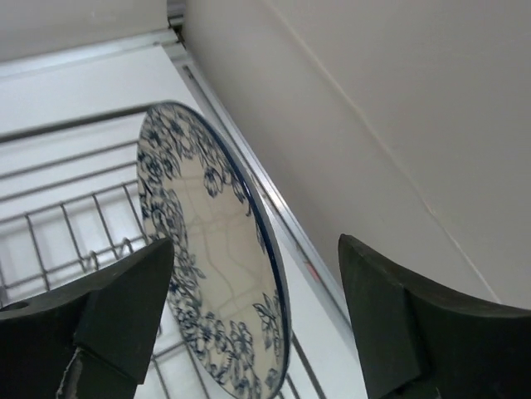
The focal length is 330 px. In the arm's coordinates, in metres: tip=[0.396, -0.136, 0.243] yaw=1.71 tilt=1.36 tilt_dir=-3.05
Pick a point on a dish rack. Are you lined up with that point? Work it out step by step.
Dish rack: at (70, 219)
Spot straight below the gripper: (229, 289)
Error right in the image ≈ -0.153 m
Error up in the image ≈ 0.087 m
Image right, in the arm's axes = (cos(yaw), sin(yaw)) = (cos(1.71), sin(1.71)) = (-0.139, 0.990)
Image up, in the arm's axes = (-sin(yaw), cos(yaw)) = (-0.990, -0.139)
Move = error right × image right + error up × image up = -0.153 × (-0.139, 0.990) + 0.087 × (-0.990, -0.139) = (-0.065, -0.164) m
Target = tip + move = (0.396, -0.136) + (-0.065, -0.164) = (0.331, -0.300) m
Length of the move = √((-0.065)² + (-0.164)²) = 0.176 m
Lined up (within 0.02 m)? 0.176 ≥ 0.02, so no
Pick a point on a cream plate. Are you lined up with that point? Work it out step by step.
Cream plate: at (200, 199)
Spot straight below the gripper: (229, 289)
Error right in the image ≈ -0.026 m
Error up in the image ≈ 0.061 m
Image right, in the arm's axes = (cos(yaw), sin(yaw)) = (cos(1.71), sin(1.71)) = (-0.139, 0.990)
Image up, in the arm's axes = (-sin(yaw), cos(yaw)) = (-0.990, -0.139)
Move = error right × image right + error up × image up = -0.026 × (-0.139, 0.990) + 0.061 × (-0.990, -0.139) = (-0.057, -0.034) m
Target = tip + move = (0.396, -0.136) + (-0.057, -0.034) = (0.339, -0.170) m
Length of the move = √((-0.057)² + (-0.034)²) = 0.066 m
Lined up (within 0.02 m)? 0.066 ≥ 0.02, so no
